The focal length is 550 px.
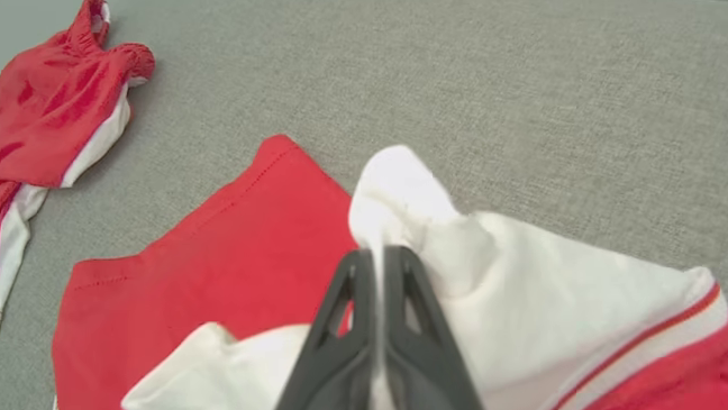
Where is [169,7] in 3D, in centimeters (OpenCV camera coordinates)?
(-17.3, -17.5, 49.3)

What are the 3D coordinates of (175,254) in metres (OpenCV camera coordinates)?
(-0.101, 0.027, 0.297)

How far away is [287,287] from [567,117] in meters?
0.155

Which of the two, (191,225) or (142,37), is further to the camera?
(142,37)

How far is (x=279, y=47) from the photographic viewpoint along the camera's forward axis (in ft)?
1.260

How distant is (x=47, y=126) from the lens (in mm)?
401

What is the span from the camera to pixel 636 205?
22.9 centimetres

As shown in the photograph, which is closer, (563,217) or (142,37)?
(563,217)

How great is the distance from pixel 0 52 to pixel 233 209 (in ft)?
2.381

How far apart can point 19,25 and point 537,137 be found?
0.854m

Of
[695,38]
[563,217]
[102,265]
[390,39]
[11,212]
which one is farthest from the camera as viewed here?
[11,212]

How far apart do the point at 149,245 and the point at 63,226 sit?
9.4cm

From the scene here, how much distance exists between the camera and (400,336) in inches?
3.11

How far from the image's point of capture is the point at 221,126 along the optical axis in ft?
1.170

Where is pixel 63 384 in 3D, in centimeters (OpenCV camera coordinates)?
(-14.4, 8.7, 26.1)

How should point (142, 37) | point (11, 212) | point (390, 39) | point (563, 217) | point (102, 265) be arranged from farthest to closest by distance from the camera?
point (142, 37), point (11, 212), point (390, 39), point (102, 265), point (563, 217)

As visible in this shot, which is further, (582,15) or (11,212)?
(11,212)

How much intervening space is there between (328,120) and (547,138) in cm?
12.4

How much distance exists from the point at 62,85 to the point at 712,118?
1.387 feet

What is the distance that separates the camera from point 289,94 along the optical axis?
1.144 feet

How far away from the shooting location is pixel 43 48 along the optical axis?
45.3cm

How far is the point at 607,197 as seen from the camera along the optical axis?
23.6 cm

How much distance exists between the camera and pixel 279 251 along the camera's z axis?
26.7cm
